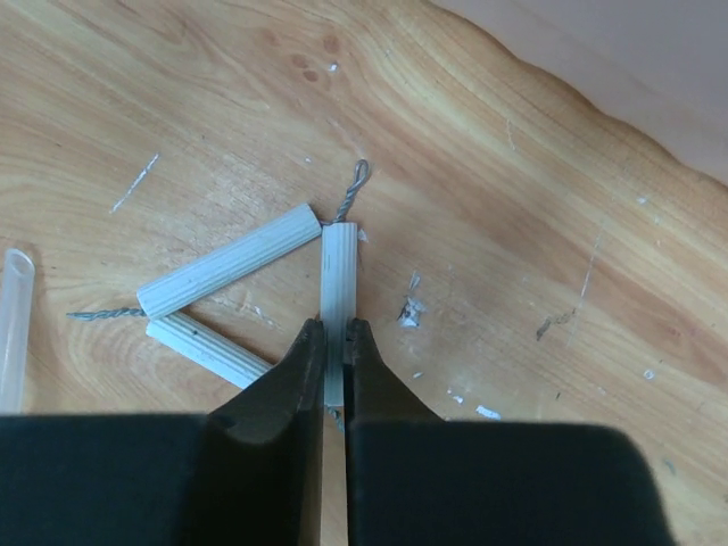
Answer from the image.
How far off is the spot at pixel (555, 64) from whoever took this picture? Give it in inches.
Approx. 5.8 in.
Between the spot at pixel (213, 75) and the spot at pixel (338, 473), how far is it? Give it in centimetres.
Approx. 13.3 cm.
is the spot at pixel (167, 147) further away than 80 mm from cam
Yes.
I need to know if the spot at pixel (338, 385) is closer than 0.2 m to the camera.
Yes.
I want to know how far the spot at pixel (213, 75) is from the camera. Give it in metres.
Approx. 0.145 m.
